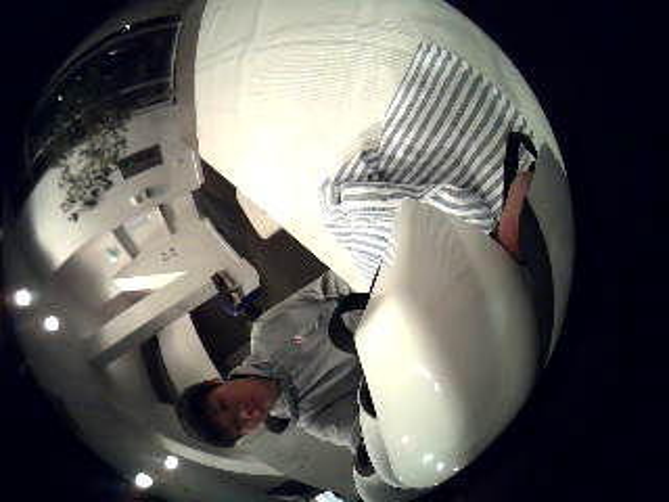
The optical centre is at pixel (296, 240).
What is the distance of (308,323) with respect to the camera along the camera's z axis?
49.6 cm

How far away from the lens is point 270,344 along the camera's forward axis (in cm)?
47.7
